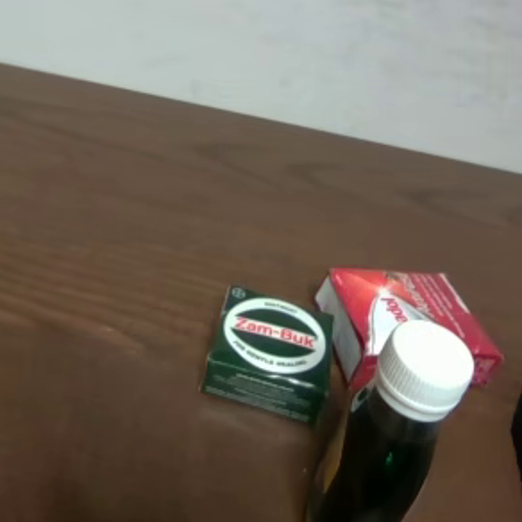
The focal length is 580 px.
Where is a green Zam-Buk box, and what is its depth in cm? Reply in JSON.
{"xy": [267, 360], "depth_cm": 29.3}
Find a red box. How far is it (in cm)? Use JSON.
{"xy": [374, 299], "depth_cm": 33.4}
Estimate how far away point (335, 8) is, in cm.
54.3
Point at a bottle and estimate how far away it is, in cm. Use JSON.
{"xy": [370, 474], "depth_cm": 20.6}
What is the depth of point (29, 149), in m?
0.47
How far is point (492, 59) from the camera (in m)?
0.55
